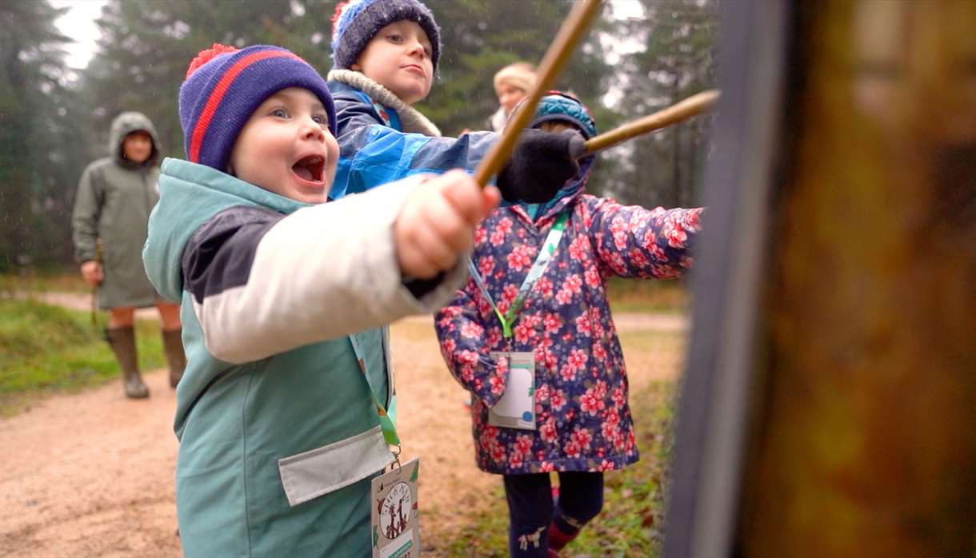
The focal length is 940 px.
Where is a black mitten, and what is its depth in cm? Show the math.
Position in the image: (540, 166)
Endpoints: (502, 196), (579, 133)
Apparent span = √((579 - 502)² + (196 - 133)²) = 99 px
Real span ≈ 13.6 cm
Distance from the camera = focal length · real span / apparent span = 940 · 13.6 / 99 = 129.1 cm
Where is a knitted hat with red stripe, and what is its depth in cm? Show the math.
Position in the image: (236, 94)
Endpoints: (182, 124), (302, 60)
Apparent span = √((302 - 182)² + (124 - 60)²) = 136 px
Real span ≈ 19.7 cm
Distance from the camera = focal length · real span / apparent span = 940 · 19.7 / 136 = 136.2 cm
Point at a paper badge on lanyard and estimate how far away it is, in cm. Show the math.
Position in the image: (516, 393)
Endpoints: (513, 428), (522, 352)
Apparent span = √((522 - 513)² + (428 - 352)²) = 77 px
Real span ≈ 14.8 cm
Distance from the camera = focal length · real span / apparent span = 940 · 14.8 / 77 = 180.7 cm
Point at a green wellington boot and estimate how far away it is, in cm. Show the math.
Position in the image: (127, 360)
Endpoints: (118, 328), (138, 398)
Apparent span = √((138 - 118)² + (398 - 328)²) = 73 px
Real span ≈ 32.6 cm
Distance from the camera = focal length · real span / apparent span = 940 · 32.6 / 73 = 419.8 cm
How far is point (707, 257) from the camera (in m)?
0.805
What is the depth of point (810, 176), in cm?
82.3
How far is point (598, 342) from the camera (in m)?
1.901
